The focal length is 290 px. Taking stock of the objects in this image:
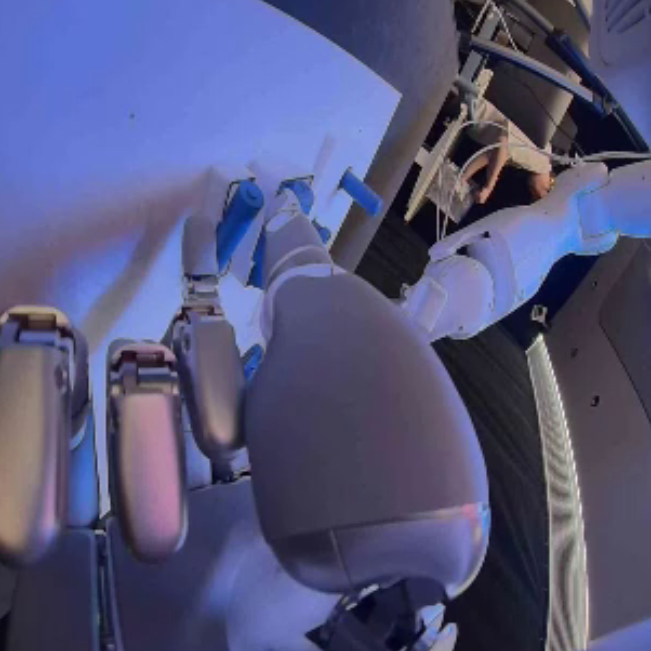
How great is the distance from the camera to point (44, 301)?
7.3cm

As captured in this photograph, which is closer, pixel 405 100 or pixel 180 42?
pixel 180 42

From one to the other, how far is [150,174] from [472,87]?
4.732 ft

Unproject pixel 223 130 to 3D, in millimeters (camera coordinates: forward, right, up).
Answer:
(111, -42, 69)

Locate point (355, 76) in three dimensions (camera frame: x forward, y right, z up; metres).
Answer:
(0.186, 0.029, 0.144)

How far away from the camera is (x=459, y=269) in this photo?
359mm

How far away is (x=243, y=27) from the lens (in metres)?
0.09

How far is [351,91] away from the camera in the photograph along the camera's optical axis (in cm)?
19.3

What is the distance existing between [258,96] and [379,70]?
0.514ft

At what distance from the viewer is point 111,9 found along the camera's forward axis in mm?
44

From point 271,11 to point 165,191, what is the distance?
77 mm

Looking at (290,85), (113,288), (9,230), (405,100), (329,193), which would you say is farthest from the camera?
(405,100)

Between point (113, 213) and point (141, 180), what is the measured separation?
0.01m

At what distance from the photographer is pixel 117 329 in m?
0.12

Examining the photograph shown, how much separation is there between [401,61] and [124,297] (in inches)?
11.85

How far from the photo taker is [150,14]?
0.06 meters

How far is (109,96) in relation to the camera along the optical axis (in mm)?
59

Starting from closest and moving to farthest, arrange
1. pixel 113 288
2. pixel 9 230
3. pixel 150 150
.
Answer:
pixel 9 230
pixel 150 150
pixel 113 288

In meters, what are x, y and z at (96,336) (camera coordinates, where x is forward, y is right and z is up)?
(0.109, -0.107, -0.005)

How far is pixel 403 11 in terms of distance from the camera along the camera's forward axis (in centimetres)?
19.1

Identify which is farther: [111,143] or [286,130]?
[286,130]

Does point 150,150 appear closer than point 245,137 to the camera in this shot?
Yes
